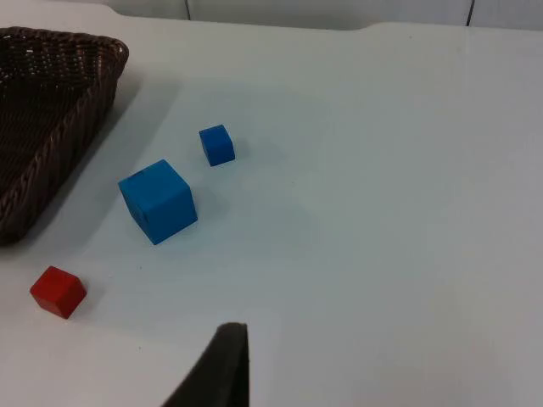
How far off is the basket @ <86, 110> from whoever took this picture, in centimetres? 53.2 centimetres
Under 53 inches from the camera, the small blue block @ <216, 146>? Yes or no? Yes
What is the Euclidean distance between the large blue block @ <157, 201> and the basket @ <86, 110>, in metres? 0.147 metres
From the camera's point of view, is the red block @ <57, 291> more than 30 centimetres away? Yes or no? Yes
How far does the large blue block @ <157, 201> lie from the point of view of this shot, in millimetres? 461 millimetres
